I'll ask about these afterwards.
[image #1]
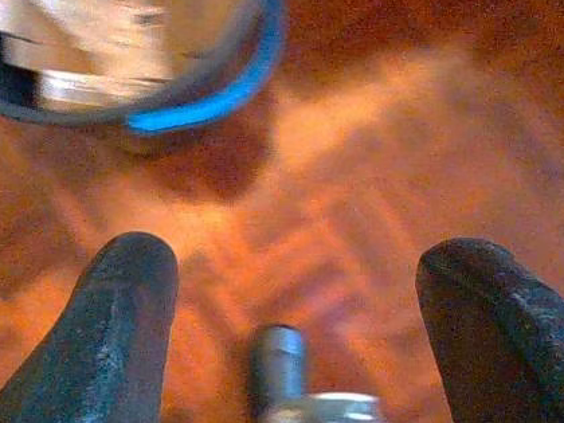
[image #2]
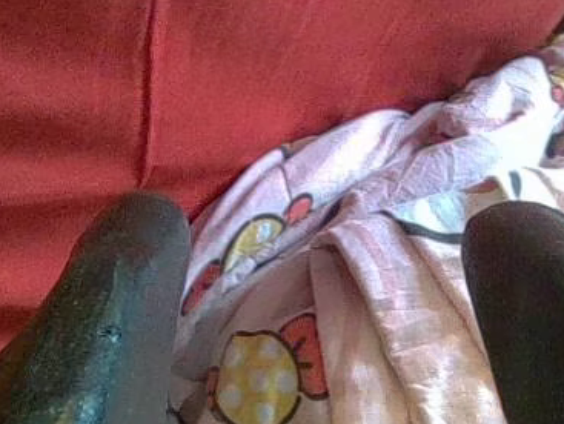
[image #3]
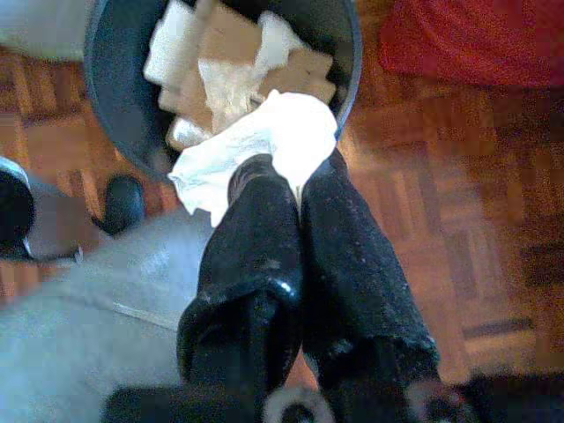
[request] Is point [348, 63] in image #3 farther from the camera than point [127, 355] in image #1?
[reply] yes
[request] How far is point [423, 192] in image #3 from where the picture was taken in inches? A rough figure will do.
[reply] 24 inches
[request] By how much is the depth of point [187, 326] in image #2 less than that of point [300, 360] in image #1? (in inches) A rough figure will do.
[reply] 7 inches
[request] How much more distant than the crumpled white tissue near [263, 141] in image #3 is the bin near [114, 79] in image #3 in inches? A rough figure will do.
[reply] 12 inches
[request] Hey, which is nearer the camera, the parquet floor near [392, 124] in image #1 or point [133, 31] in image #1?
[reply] point [133, 31] in image #1
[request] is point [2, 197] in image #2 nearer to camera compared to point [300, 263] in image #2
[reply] yes
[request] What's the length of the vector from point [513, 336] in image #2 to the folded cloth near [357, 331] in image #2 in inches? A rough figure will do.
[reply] 12 inches
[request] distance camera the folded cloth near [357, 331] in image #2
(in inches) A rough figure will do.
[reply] 15 inches
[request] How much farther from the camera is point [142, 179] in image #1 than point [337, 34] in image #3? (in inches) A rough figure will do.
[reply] 10 inches
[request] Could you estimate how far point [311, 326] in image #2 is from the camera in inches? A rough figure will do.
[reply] 16 inches
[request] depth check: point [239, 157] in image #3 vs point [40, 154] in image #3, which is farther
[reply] point [40, 154] in image #3
